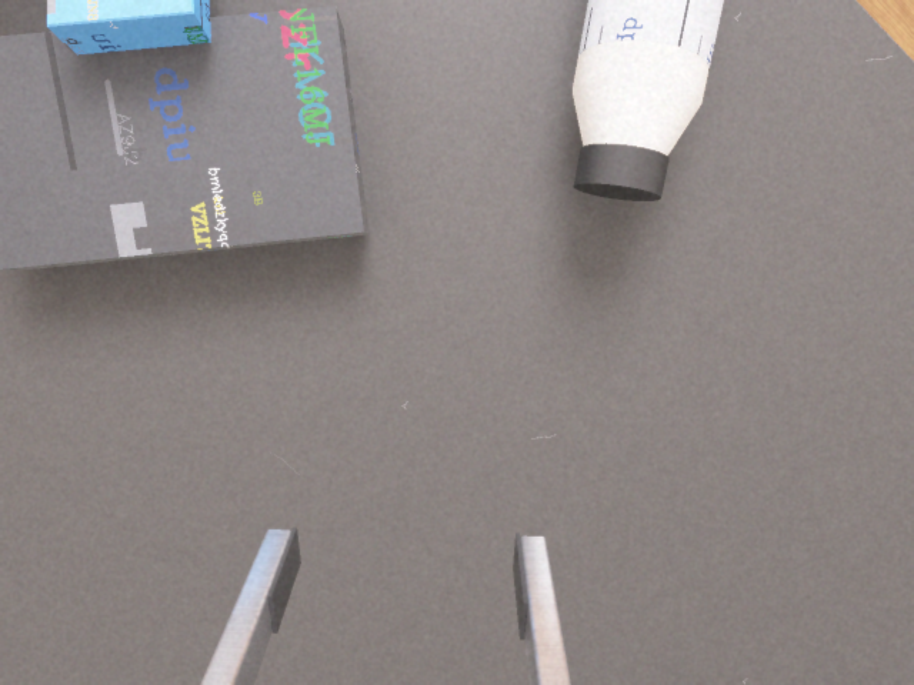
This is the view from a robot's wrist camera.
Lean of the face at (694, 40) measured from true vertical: 64°
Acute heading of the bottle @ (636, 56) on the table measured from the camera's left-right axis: 81°
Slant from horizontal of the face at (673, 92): 27°
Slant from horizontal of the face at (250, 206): 0°
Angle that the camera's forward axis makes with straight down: 8°
